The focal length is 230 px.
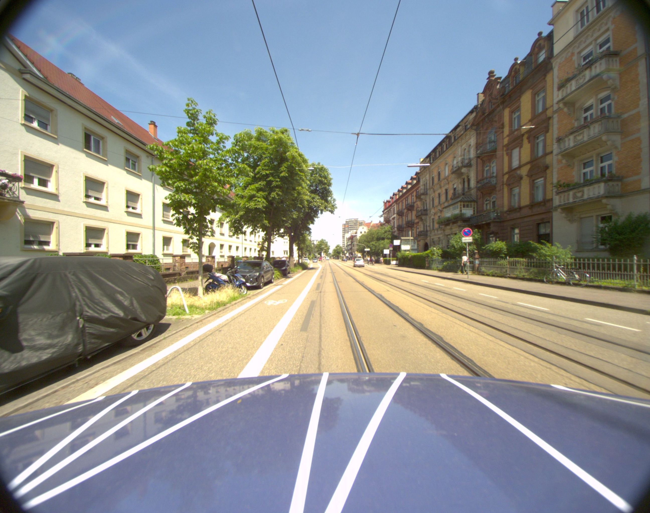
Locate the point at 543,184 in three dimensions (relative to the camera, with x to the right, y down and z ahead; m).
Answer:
(17.70, -6.11, 18.64)

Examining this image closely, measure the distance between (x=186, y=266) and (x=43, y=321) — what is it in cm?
1230

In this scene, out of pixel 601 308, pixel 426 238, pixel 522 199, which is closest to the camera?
pixel 601 308

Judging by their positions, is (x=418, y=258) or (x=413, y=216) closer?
(x=418, y=258)

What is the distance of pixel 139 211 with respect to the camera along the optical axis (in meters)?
17.5

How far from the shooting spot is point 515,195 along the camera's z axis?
22060mm

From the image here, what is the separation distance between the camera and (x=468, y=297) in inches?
358

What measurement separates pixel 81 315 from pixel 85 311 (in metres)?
0.07

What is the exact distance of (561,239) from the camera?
55.9 ft

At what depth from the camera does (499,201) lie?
23.2 meters

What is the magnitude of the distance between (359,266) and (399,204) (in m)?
28.4

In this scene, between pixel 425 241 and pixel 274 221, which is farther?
pixel 425 241

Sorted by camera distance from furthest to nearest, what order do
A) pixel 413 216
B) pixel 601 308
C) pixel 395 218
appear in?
pixel 395 218
pixel 413 216
pixel 601 308

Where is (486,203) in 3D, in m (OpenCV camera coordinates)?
(17.94, -6.22, 25.60)

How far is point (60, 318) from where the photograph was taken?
3076 mm

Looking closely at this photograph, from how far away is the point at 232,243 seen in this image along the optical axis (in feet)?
113

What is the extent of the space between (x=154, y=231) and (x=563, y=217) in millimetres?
31558

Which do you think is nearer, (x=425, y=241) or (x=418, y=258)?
(x=418, y=258)

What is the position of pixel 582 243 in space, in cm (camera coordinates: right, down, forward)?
(1782, -106, 1589)

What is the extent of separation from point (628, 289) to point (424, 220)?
33.7 metres

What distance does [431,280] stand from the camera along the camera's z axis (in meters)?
15.9

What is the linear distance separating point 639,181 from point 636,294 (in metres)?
9.42

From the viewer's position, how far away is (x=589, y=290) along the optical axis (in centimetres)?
954
